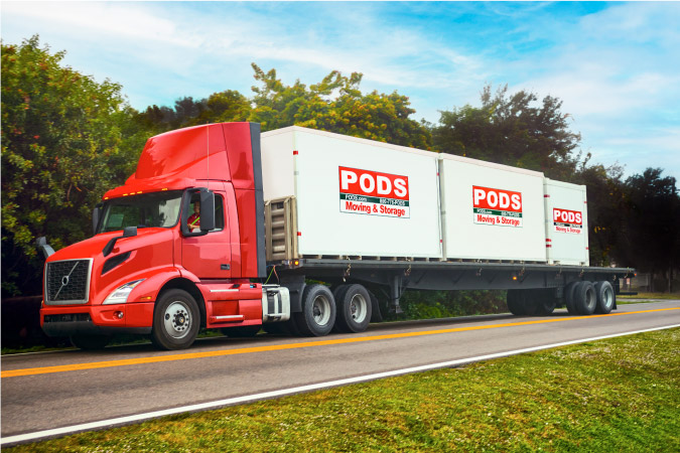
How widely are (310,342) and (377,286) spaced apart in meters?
4.55

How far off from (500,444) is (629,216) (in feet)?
171

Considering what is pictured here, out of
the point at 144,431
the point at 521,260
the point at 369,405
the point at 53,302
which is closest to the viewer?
the point at 144,431

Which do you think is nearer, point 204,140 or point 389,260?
point 204,140

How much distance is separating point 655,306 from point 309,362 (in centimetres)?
2254

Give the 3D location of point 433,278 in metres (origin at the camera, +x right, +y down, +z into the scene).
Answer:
(2.37, 1.31, 18.02)

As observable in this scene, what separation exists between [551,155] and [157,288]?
32725mm

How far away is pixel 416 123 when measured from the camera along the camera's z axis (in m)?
32.4

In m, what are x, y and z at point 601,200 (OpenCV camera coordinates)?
(15.56, -1.53, 42.31)

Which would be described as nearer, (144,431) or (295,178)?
(144,431)

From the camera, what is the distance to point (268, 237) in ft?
47.2

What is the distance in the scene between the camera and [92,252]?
11.4 m

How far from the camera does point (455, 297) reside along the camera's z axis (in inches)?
1088

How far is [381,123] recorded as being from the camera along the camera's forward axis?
1230 inches

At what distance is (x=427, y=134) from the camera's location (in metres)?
32.6

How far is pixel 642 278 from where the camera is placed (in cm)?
6194

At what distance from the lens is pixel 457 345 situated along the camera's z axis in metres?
12.0

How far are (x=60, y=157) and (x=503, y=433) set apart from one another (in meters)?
13.1

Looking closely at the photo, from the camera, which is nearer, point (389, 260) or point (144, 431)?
point (144, 431)

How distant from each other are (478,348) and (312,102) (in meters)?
20.9

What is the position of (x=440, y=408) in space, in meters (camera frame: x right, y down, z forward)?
(0.93, 1.68, 6.57)

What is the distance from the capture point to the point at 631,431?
6.60 metres

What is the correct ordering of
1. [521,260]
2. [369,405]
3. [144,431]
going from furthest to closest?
1. [521,260]
2. [369,405]
3. [144,431]
